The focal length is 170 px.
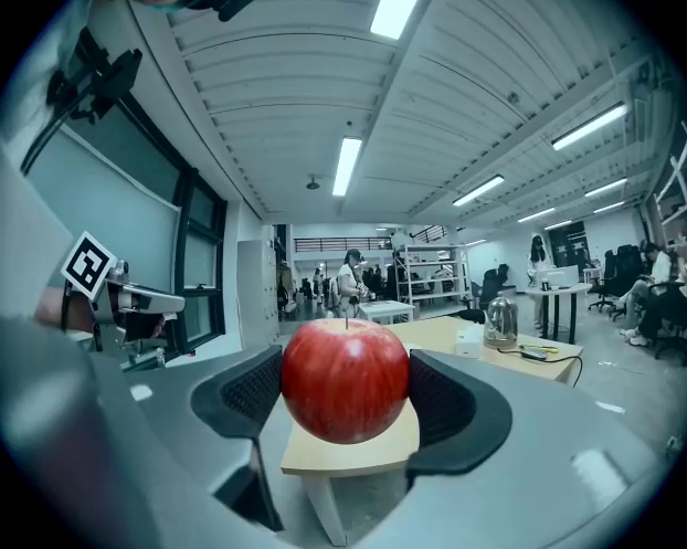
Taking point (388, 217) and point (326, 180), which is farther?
point (388, 217)

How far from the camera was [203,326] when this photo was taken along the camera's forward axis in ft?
6.686

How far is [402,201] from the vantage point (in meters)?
3.505

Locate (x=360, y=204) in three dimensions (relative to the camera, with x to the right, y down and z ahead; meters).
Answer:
(0.391, -1.599, 3.641)

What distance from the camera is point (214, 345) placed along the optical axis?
6.415 ft

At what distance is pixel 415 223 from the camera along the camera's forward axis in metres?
4.242

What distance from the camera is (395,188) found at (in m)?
2.960

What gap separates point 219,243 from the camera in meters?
2.307

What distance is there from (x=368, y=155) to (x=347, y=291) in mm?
1751

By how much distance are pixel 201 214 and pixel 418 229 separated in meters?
5.885

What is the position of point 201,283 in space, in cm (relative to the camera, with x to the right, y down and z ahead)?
(-204.2, 14.5, 199.7)

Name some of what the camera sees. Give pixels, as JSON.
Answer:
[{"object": "apple", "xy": [346, 371]}]

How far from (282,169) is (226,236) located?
54.61 inches

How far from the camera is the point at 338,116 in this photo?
54.40 inches

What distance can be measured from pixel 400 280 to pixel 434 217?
211.2 cm

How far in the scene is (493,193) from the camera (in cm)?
281.3

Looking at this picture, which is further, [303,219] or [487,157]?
[303,219]

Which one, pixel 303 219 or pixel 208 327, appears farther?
pixel 303 219
